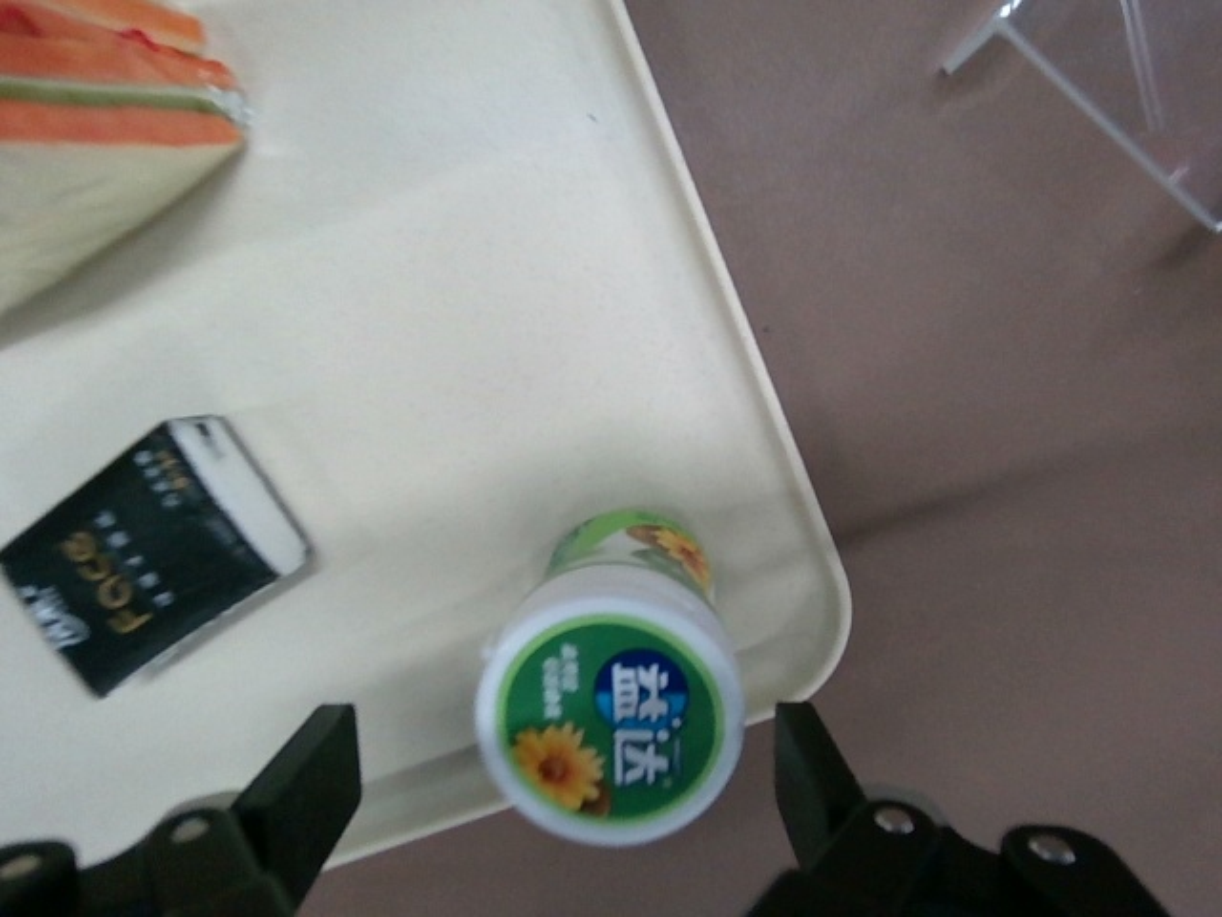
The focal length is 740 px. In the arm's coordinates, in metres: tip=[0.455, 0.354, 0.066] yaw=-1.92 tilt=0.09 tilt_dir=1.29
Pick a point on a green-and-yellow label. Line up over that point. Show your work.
Green-and-yellow label: pixel (608, 711)
Where the gripper would land: (573, 712)
Gap right in the picture ≈ 0.008 m
Gap up in the picture ≈ 0.004 m
Picture right, in the arm's axes = (cos(yaw), sin(yaw)) = (cos(-1.92), sin(-1.92)) = (-0.342, -0.940)
Picture up, in the arm's axes = (-sin(yaw), cos(yaw)) = (0.940, -0.342)
Move = gap right × picture right + gap up × picture up = 0.008 × (-0.342, -0.940) + 0.004 × (0.940, -0.342) = (0.001, -0.009) m
New position = tip + move = (0.455, 0.354) + (0.001, -0.009) = (0.456, 0.345) m
Distance to move = √(0.001² + (-0.009)²) = 0.009 m
Lined up before moving (within 0.02 m)? 0.009 < 0.02, so yes
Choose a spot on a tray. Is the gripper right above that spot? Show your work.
Tray: pixel (478, 287)
Where the gripper would land: (573, 712)
Gap right in the picture ≈ -0.038 m
Gap up in the picture ≈ 0.096 m
Picture right, in the arm's axes = (cos(yaw), sin(yaw)) = (cos(-1.92), sin(-1.92)) = (-0.342, -0.940)
Picture up, in the arm's axes = (-sin(yaw), cos(yaw)) = (0.940, -0.342)
Move = gap right × picture right + gap up × picture up = -0.038 × (-0.342, -0.940) + 0.096 × (0.940, -0.342) = (0.103, 0.003) m
New position = tip + move = (0.455, 0.354) + (0.103, 0.003) = (0.558, 0.357) m
Distance to move = √(0.103² + 0.003²) = 0.103 m
Lined up (within 0.02 m)? 0.103 ≥ 0.02, so no
